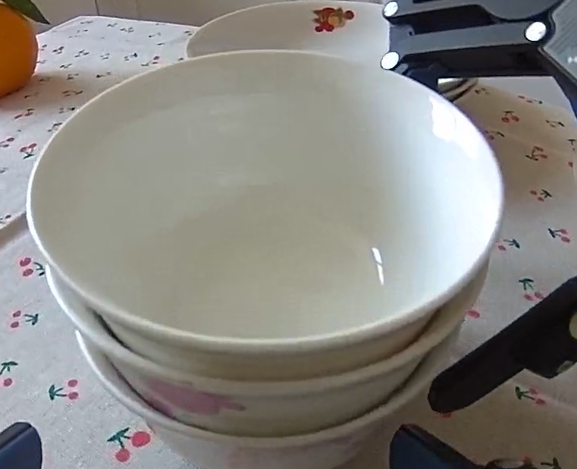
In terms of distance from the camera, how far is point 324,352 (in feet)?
0.314

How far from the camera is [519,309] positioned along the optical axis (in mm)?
216

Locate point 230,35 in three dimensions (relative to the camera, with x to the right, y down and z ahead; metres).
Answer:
(-0.037, -0.140, 0.378)

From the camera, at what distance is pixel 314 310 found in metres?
0.155

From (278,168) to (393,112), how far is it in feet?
0.131

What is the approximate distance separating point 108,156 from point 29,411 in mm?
99

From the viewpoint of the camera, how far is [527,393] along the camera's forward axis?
0.594 feet

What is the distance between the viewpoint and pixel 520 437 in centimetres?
16.8

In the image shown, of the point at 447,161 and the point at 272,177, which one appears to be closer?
the point at 447,161

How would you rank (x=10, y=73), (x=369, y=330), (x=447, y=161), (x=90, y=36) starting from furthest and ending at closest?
(x=90, y=36) > (x=10, y=73) > (x=447, y=161) > (x=369, y=330)

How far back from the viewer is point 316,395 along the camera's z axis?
0.342 feet

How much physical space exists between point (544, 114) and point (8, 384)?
36.0cm

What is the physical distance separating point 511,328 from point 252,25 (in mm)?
318

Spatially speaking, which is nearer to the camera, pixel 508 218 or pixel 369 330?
pixel 369 330

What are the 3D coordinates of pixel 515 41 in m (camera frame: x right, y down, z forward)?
(0.075, -0.064, 0.167)

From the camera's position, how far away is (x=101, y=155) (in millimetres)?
150

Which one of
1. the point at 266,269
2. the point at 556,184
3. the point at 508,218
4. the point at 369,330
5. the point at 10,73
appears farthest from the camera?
the point at 10,73

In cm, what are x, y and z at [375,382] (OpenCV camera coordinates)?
(1.8, 2.9, 10.8)

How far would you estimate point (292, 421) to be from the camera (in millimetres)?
112

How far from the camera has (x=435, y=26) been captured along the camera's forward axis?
20.4 centimetres

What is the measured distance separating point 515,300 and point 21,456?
0.624ft

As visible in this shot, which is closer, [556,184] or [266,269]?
[266,269]

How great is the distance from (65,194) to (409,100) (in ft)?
0.319
